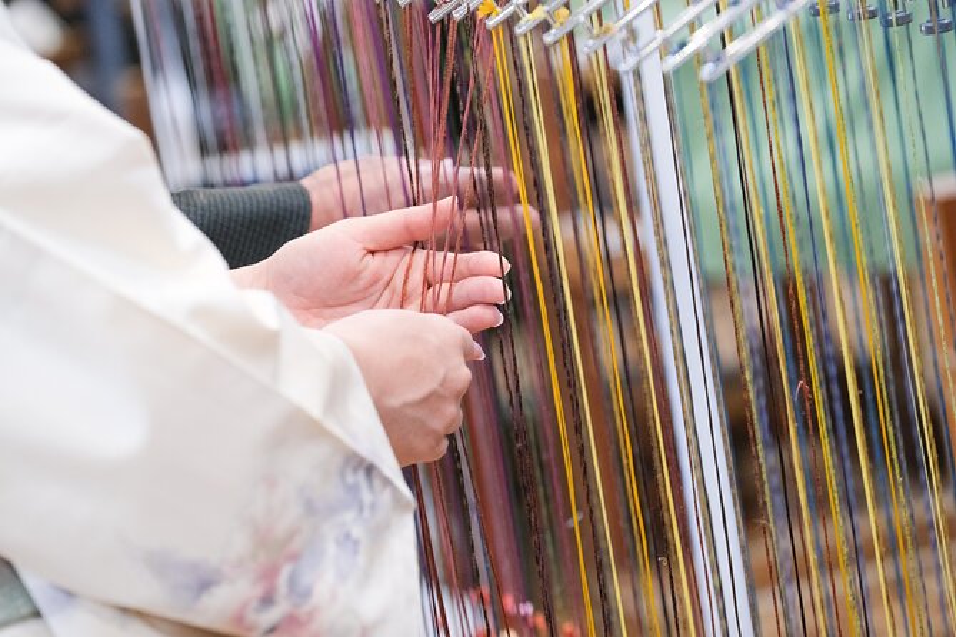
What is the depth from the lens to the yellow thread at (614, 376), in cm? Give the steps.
Edges: (561, 40), (651, 631)
Actual size parallel to the image plane ≈ 38.7 cm
Apparent size = √((651 − 561)² + (631 − 40)²) = 598 px
Focal length ≈ 2930 px
Distance from the camera = focal length × actual size ÷ apparent size = 2930 × 38.7 ÷ 598 = 189.6 cm
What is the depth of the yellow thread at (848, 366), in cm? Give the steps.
Edges: (794, 19), (891, 636)
Actual size parallel to the image plane ≈ 39.1 cm
Apparent size = √((891 − 794)² + (636 − 19)²) = 625 px
Distance from the camera = focal length × actual size ÷ apparent size = 2930 × 39.1 ÷ 625 = 183.3 cm
